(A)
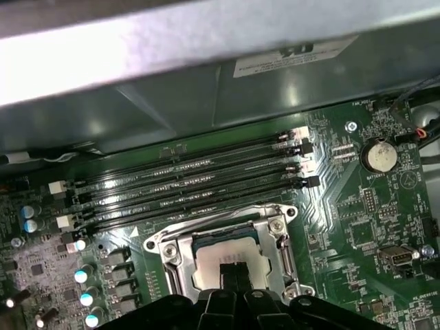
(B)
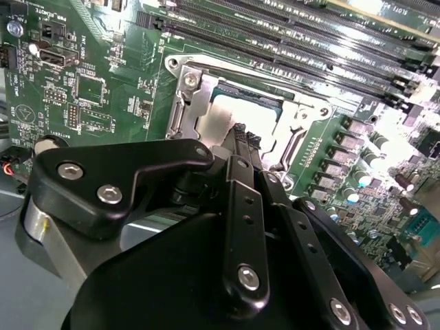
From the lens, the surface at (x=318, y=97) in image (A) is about 5.7in away.
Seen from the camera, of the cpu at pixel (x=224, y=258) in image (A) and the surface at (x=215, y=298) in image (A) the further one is the cpu at pixel (x=224, y=258) in image (A).
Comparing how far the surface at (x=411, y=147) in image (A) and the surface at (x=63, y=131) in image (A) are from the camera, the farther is the surface at (x=411, y=147) in image (A).
